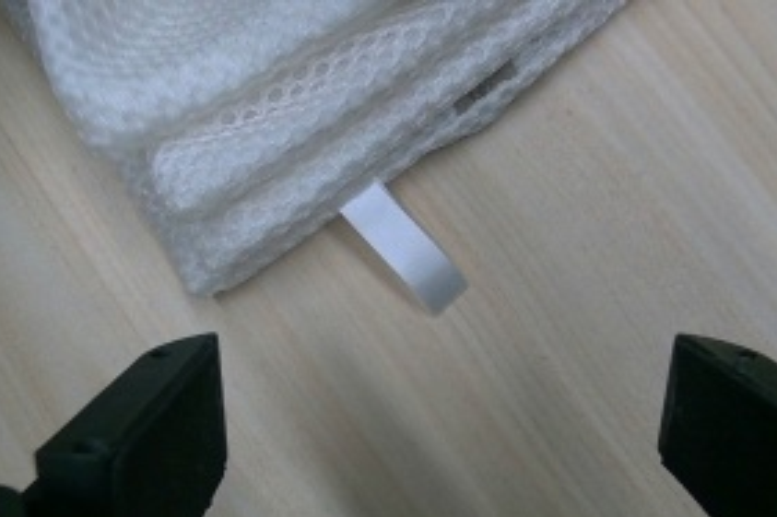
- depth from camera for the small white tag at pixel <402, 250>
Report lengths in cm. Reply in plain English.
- In this image, the depth of the small white tag at pixel <402, 250> is roughly 13.2 cm.
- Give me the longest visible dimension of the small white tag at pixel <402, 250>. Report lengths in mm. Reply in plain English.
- The actual length of the small white tag at pixel <402, 250> is close to 30 mm.
